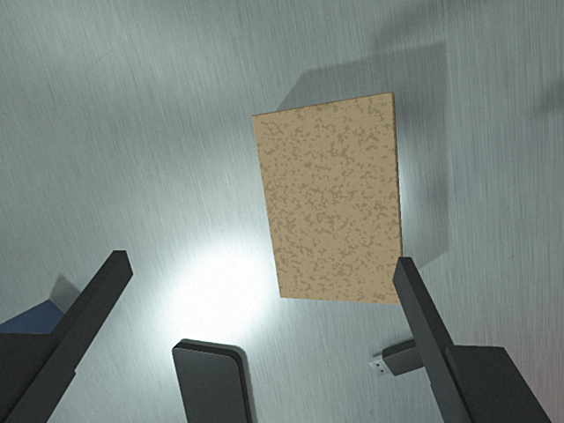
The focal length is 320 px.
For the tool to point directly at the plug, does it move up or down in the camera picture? down
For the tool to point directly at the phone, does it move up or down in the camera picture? down
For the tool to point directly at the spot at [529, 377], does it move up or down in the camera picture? down
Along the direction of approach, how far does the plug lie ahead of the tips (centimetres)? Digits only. 3.6
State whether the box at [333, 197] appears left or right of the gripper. right
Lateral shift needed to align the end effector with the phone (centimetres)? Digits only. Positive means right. -5.6
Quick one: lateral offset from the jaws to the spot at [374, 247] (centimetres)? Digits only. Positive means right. 5.8
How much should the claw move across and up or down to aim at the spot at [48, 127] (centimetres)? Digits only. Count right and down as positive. [-20.0, 0.0]
